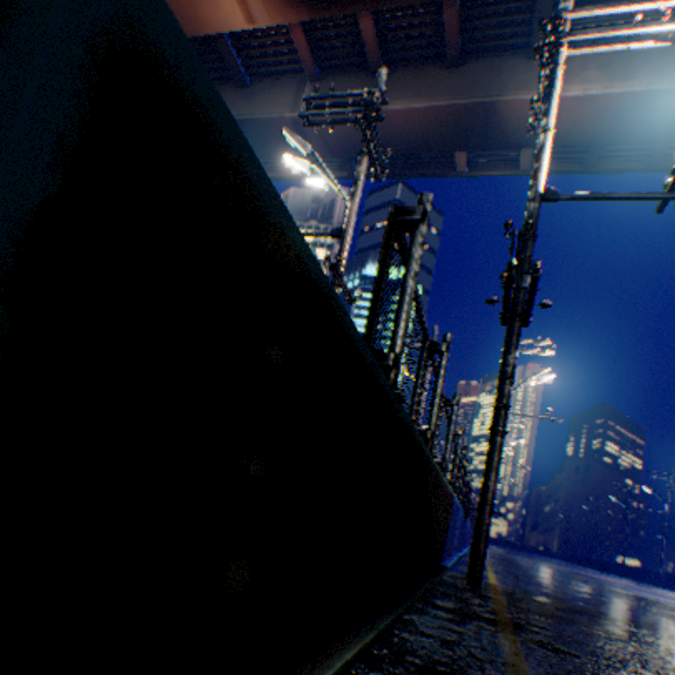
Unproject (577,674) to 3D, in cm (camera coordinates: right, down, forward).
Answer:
(146, 210, 328)

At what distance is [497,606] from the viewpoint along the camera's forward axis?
579 cm

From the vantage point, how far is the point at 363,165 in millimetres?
11679

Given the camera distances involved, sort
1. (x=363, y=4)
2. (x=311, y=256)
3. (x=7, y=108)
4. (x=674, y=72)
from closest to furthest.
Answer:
(x=7, y=108) < (x=311, y=256) < (x=363, y=4) < (x=674, y=72)

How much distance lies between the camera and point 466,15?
16.0 meters

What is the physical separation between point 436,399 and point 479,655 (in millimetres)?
2781

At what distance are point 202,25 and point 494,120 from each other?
8.78 metres

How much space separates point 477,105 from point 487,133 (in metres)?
1.23

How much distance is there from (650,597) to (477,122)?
54.5 feet

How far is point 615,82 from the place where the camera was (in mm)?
15943

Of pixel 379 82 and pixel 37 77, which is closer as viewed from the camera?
pixel 37 77

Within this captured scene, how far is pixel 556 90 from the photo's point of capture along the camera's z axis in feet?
31.7

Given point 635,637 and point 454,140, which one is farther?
point 454,140

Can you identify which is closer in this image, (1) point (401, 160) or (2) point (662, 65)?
(2) point (662, 65)

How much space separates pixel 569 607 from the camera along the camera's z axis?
7664 millimetres

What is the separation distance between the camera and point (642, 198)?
8.75 metres

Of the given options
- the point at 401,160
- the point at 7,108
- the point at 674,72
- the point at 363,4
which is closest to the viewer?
the point at 7,108

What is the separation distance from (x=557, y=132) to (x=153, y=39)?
1857cm

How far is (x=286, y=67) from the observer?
18.6 metres

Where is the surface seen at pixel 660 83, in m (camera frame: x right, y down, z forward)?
(7.95, -6.19, 15.62)

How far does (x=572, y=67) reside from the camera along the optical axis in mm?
16425

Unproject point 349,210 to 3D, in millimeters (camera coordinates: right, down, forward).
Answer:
(155, -2489, 11368)

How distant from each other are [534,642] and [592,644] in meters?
1.04
